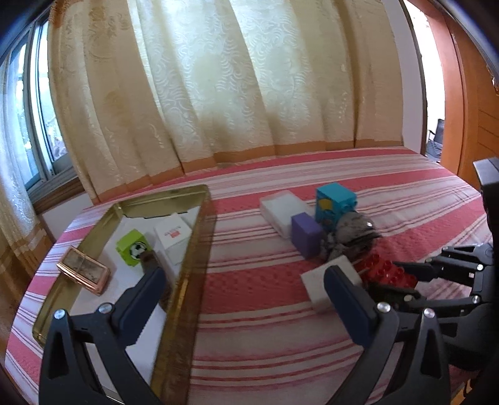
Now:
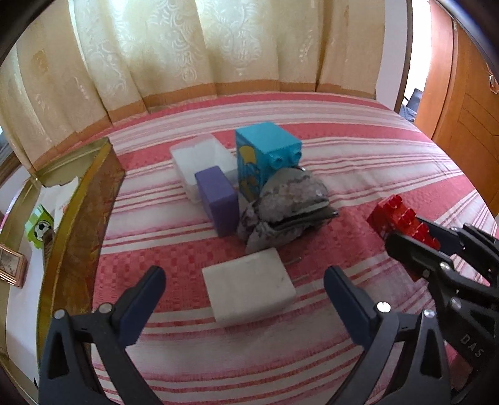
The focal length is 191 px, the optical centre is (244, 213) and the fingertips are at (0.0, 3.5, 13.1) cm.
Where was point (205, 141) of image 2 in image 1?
[285, 195]
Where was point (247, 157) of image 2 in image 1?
[324, 206]
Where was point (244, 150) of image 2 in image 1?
[323, 202]
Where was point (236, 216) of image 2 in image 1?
[319, 244]
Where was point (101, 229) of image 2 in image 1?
[206, 255]
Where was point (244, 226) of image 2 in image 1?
[325, 248]
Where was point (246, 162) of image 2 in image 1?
[324, 209]
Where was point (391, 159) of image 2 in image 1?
[418, 198]
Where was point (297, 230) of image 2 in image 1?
[358, 248]
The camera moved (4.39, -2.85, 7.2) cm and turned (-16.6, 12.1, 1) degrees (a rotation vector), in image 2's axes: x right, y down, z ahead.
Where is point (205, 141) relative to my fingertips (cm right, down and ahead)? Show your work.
Match in image 1: (285, 195)
Lens distortion: too large to triangulate
Estimated depth ≈ 19.0 cm
Right of the camera ≈ -4.1 cm
Down from the camera ≈ -7.6 cm
From the fingertips = (right, down, depth) - fingertips = (-4.1, -7.6, 19.0) - (0.0, 3.5, 13.1) = (-4.1, -11.1, 5.9) cm
If I closed now, would that point be between the fingertips? no
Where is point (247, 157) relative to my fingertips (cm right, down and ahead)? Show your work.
Match in image 1: (324, 206)
Lens distortion: too large to triangulate
Estimated depth ≈ 12.9 cm
Right of the camera = (x - centre x) * depth / focal length = (247 - 244) * 12.9 / 191 = 0.2 cm
Down from the camera = (y - centre y) * depth / focal length = (157 - 213) * 12.9 / 191 = -3.8 cm
From the fingertips = (right, down, depth) - fingertips = (0.2, -3.8, 12.9) - (0.0, 3.5, 13.1) = (0.2, -7.3, -0.2) cm
If I closed now, would that point be between the fingertips? no
